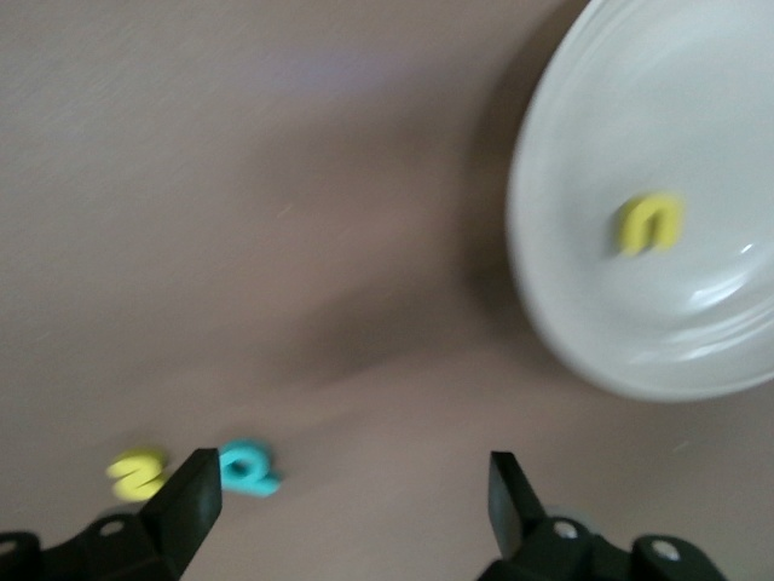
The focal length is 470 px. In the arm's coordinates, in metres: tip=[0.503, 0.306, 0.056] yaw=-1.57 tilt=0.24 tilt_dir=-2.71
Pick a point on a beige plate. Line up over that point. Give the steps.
Beige plate: pixel (712, 120)
Spot straight below the gripper: (352, 373)
Error right in the image: about 0.154 m
Error up in the image: about 0.113 m
Image right, in the arm's axes = (cos(yaw), sin(yaw)) = (cos(-1.57), sin(-1.57)) = (0.001, -1.000)
Image up, in the arm's axes = (-sin(yaw), cos(yaw)) = (1.000, 0.001)
Move = error right * image right + error up * image up = 0.154 * (0.001, -1.000) + 0.113 * (1.000, 0.001) = (0.113, -0.154) m
Goal = tip + move = (0.503, 0.306) + (0.113, -0.154) = (0.616, 0.152) m
Distance to move = sqrt(0.113^2 + (-0.154)^2) = 0.191 m
Already lined up (within 0.02 m)? 0.191 >= 0.02, so no
